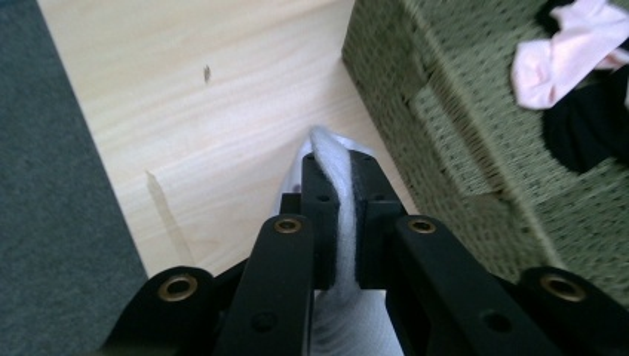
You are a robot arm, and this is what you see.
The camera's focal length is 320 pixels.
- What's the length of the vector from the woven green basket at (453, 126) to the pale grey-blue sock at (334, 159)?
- The distance is about 12.1 centimeters.
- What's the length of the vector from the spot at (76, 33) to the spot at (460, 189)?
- The distance is about 35.7 centimeters.
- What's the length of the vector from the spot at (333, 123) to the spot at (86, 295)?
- The distance is about 84.4 centimeters.
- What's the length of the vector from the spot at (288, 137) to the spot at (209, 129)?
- The distance is about 7.0 centimeters.
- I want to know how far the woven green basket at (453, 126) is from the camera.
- Looks like 20.1 centimeters.
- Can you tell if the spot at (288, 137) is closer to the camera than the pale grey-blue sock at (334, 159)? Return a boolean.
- false
